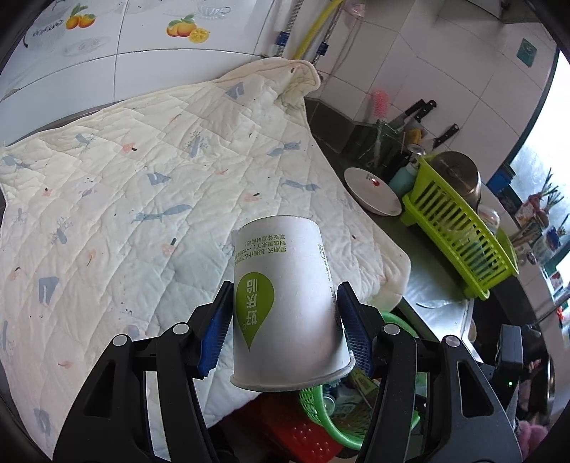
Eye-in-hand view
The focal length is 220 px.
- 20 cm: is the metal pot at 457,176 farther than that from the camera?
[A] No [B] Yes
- B
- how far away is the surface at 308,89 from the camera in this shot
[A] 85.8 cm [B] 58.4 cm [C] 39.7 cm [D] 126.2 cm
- C
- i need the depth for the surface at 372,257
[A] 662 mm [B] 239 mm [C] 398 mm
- C
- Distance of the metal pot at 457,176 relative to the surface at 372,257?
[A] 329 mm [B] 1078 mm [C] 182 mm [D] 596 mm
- A
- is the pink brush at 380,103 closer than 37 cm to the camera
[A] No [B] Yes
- A
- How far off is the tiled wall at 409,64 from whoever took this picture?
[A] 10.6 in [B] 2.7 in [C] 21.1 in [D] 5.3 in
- C
